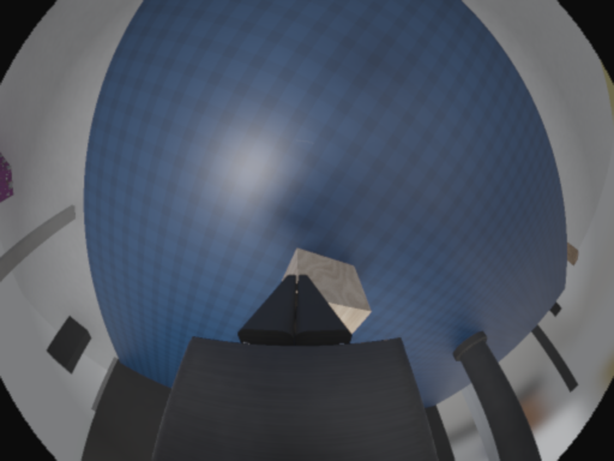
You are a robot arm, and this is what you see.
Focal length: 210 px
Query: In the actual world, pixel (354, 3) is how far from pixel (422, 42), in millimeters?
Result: about 62 millimeters
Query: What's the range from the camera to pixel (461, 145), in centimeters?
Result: about 14.3 centimeters
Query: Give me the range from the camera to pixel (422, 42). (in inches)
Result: about 4.0 inches
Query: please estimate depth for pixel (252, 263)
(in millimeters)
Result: about 186 millimeters
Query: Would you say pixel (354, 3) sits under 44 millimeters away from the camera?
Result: no
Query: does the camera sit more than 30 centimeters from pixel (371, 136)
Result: no
